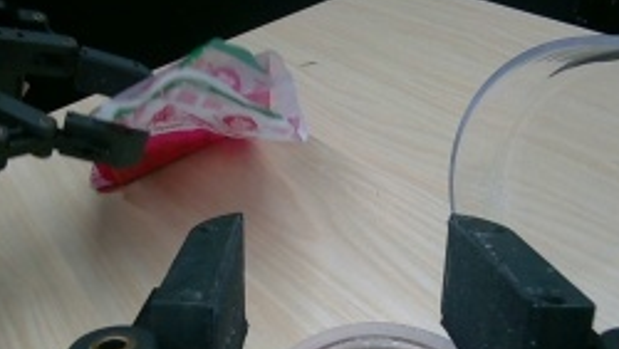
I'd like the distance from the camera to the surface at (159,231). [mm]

349 mm.

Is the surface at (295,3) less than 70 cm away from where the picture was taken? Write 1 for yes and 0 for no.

0

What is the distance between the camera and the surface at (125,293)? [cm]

31.0 cm.

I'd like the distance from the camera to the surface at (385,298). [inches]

11.4 in.

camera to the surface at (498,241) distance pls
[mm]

88 mm.

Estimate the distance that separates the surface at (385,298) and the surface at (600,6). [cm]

182.8 cm.

